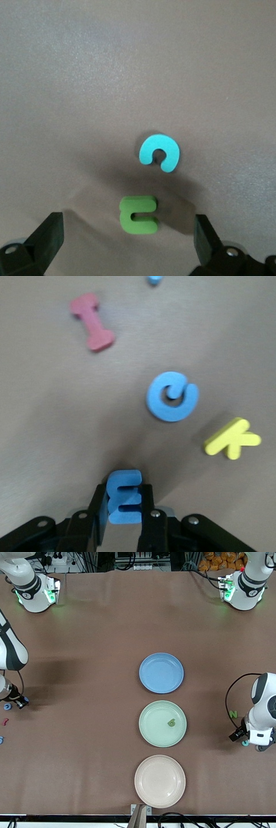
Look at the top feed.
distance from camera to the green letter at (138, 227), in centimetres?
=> 14.5
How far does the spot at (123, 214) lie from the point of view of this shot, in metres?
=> 0.145
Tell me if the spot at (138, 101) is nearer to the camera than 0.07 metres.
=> no
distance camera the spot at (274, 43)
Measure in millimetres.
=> 136
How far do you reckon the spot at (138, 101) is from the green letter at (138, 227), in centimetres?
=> 8.2
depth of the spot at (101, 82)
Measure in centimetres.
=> 14.4
